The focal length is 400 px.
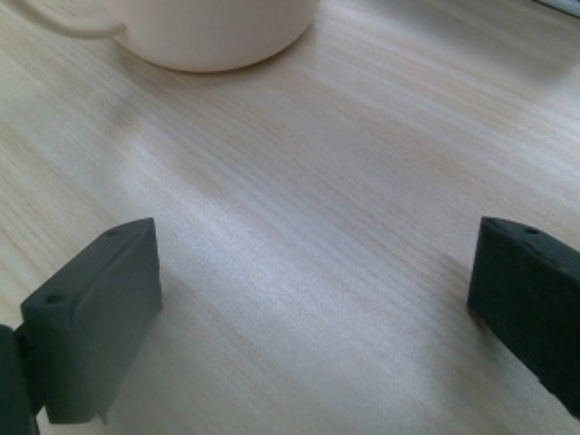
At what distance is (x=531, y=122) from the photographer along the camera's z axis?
0.134 m

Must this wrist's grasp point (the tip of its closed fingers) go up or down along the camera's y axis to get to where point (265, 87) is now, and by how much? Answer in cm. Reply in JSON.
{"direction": "up", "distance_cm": 5.2}

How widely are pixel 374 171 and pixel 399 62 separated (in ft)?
0.168

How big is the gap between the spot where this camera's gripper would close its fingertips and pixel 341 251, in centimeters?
0.9

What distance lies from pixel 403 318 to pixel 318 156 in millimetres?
55

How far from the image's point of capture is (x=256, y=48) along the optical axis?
5.27 inches

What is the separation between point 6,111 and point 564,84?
0.647 ft

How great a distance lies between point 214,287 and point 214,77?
0.079 m

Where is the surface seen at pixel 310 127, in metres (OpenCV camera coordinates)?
(0.007, -0.030, 0.131)

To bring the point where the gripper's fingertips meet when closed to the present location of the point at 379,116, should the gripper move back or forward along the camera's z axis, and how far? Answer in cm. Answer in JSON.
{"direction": "forward", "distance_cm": 2.1}

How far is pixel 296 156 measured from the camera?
0.125m

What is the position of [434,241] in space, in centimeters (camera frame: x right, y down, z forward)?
(4.1, 0.7, 11.2)

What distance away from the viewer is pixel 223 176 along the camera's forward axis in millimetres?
121

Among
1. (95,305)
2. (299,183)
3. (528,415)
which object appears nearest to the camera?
(95,305)

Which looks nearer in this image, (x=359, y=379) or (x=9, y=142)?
(x=359, y=379)

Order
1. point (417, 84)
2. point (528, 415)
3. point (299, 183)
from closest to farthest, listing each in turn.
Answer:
point (528, 415), point (299, 183), point (417, 84)

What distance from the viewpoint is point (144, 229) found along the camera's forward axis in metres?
0.082

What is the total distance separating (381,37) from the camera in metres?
0.153

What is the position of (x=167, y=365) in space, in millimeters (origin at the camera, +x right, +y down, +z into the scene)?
(-30, 36, 95)

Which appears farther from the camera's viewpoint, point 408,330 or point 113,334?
point 408,330

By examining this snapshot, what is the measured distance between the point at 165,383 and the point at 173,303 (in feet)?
0.064

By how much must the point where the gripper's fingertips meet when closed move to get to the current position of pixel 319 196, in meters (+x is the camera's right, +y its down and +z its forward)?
(0.003, -0.013, 0.006)

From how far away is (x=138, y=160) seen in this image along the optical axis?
4.89 inches

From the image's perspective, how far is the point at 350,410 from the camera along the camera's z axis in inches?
3.60

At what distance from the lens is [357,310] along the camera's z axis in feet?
0.336

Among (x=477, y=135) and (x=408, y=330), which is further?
(x=477, y=135)

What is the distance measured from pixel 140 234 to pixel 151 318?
0.027m
